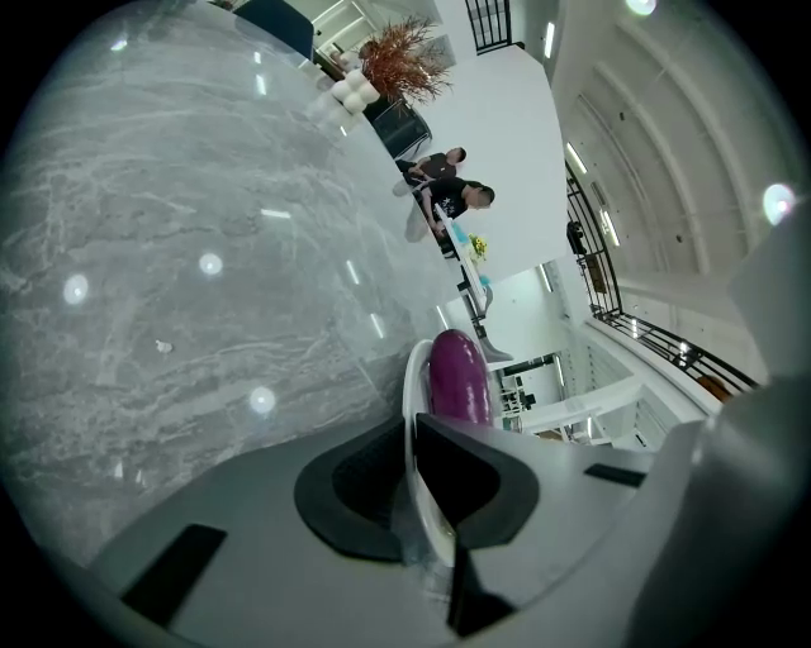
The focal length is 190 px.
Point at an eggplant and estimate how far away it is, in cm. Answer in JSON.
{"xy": [458, 373], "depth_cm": 13.5}
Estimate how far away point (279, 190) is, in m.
0.10
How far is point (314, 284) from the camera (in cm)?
10.3
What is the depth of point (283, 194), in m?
0.10
